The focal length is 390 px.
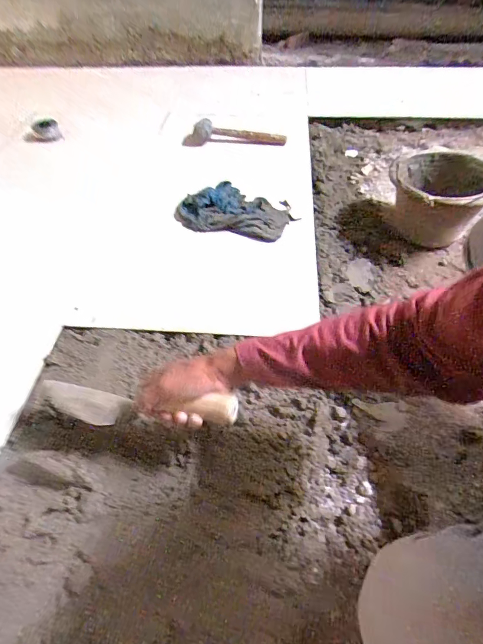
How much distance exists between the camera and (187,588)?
47.9 centimetres

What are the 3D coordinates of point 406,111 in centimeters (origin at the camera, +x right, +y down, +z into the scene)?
(66.8, -85.5, 156.4)

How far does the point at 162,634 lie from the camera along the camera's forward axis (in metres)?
0.46

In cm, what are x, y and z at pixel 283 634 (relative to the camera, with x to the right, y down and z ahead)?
(4.9, 36.4, 44.9)

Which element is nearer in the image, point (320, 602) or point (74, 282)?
point (320, 602)

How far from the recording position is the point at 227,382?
0.48m

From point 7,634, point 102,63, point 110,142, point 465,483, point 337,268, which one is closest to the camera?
point 7,634

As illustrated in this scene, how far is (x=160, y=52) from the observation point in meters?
1.84

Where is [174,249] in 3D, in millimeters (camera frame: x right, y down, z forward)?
(-180, -195, 1034)

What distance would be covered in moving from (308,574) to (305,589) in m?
0.02

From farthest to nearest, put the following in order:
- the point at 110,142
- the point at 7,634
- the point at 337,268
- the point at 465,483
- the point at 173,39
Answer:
the point at 173,39 > the point at 110,142 > the point at 337,268 > the point at 465,483 > the point at 7,634

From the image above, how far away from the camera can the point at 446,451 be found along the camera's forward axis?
63.5cm

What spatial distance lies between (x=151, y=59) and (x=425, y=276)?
1.81 m

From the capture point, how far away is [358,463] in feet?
2.02

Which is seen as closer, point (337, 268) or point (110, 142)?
point (337, 268)

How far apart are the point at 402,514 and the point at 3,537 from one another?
0.56 meters

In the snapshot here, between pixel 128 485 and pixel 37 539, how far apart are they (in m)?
0.12

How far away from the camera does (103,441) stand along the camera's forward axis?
0.59 meters

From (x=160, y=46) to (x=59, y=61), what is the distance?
2.119 feet

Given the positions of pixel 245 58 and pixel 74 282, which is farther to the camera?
pixel 245 58

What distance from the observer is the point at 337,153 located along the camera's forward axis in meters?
1.24

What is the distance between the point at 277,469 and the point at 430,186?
0.87 meters

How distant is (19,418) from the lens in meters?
0.64
